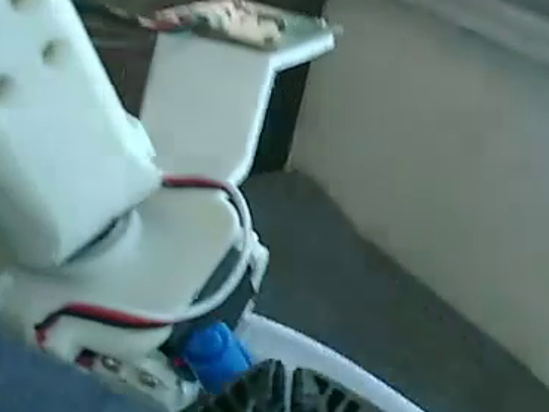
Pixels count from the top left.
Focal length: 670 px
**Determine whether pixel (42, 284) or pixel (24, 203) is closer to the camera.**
pixel (24, 203)

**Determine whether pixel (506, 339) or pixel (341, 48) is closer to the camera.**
pixel (506, 339)

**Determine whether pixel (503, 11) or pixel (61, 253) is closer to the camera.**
pixel (61, 253)

